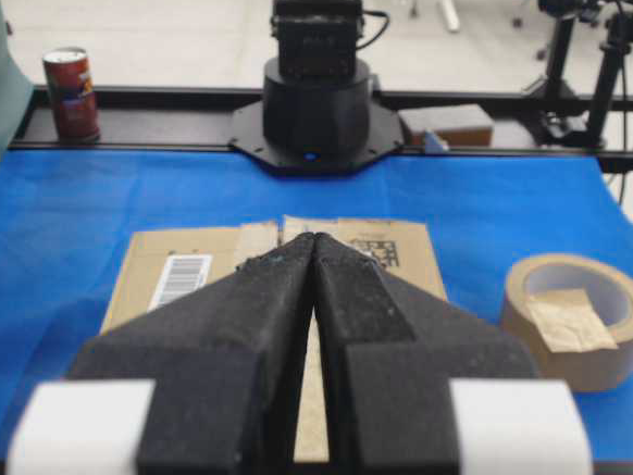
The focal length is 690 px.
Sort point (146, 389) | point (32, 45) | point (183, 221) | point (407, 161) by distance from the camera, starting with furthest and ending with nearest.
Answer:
point (32, 45) > point (407, 161) > point (183, 221) > point (146, 389)

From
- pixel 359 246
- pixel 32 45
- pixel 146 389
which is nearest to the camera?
pixel 146 389

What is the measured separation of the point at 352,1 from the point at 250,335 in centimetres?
68.5

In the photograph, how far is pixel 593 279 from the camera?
21.52 inches

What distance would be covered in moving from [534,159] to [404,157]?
0.507 feet

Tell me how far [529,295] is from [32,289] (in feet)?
1.313

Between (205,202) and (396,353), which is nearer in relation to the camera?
(396,353)

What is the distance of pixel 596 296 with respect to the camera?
0.546m

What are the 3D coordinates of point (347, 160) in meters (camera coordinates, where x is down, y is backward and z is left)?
(-0.085, -0.757, -0.034)

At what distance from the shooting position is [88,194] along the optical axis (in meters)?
0.704

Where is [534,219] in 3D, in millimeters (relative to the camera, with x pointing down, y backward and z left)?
(-19, -699, -220)

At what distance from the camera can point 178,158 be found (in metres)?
0.775

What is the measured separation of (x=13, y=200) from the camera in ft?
2.254

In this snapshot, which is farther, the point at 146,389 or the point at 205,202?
the point at 205,202

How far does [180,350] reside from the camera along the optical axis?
0.071 meters

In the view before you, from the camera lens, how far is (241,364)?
6.9cm

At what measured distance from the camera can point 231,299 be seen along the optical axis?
9.5cm

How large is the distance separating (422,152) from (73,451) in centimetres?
77.1

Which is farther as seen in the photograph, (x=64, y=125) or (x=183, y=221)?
(x=64, y=125)

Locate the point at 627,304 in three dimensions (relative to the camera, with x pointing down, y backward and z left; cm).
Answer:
(5.0, -51.4, -23.0)

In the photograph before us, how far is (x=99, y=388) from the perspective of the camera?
0.067 metres

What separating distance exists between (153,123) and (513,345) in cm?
84.4

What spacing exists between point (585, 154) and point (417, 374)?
82.8cm
